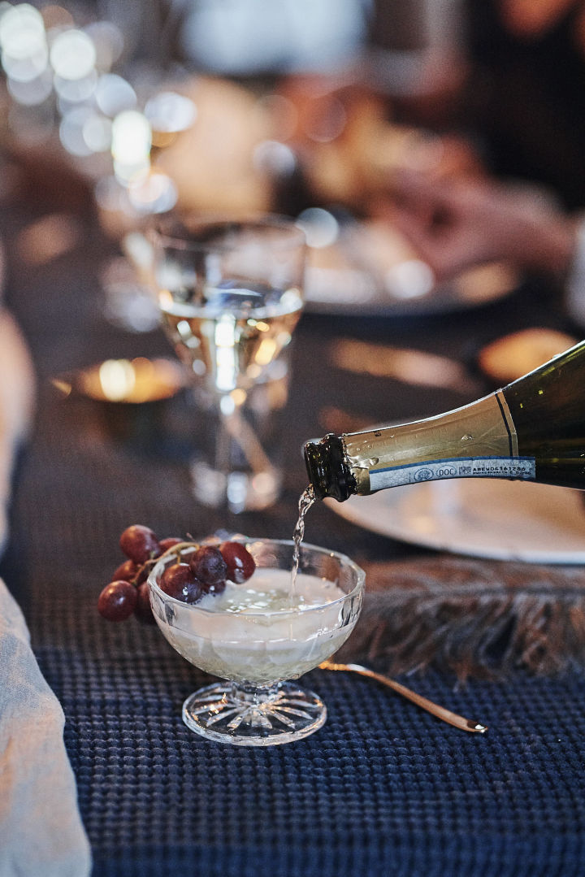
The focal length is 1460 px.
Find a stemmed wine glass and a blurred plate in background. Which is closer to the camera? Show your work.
Stemmed wine glass: at (231, 343), depth ~ 79.6 cm
Blurred plate in background: at (391, 278), depth ~ 122.3 cm
Compare the depths: 79.6 < 122.3
Closer: stemmed wine glass
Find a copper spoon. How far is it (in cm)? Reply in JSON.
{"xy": [410, 697], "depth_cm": 64.4}
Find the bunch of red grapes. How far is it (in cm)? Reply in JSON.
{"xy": [175, 578], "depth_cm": 61.6}
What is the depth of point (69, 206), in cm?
169.7
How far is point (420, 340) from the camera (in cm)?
111.8
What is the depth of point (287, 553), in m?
0.654
